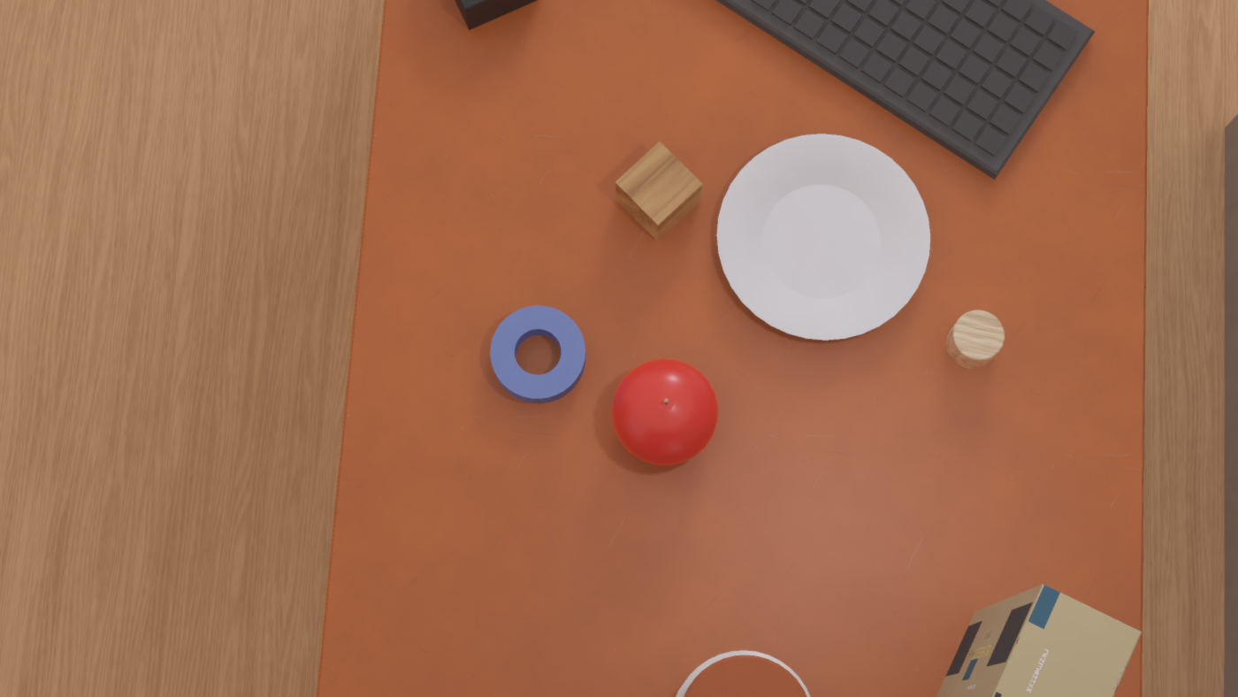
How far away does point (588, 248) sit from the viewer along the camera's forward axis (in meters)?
1.335

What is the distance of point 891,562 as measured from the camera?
4.227 feet

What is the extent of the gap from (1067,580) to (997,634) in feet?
0.537

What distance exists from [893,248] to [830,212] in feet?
0.167

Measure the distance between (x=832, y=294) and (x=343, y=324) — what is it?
2.652 ft

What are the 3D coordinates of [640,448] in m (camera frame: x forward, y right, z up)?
(1.257, 0.014, -0.066)

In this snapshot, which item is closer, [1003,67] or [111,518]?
[1003,67]

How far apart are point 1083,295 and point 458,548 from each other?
1.532 ft

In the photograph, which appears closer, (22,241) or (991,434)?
(991,434)

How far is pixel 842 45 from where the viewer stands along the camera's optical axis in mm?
1350

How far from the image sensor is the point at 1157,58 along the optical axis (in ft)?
6.755

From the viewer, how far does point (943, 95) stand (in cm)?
134.2

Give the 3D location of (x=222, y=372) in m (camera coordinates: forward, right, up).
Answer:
(1.992, -0.415, -0.025)

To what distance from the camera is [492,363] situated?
1.298 meters

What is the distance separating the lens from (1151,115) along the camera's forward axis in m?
2.046

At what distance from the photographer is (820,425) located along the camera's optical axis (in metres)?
1.308
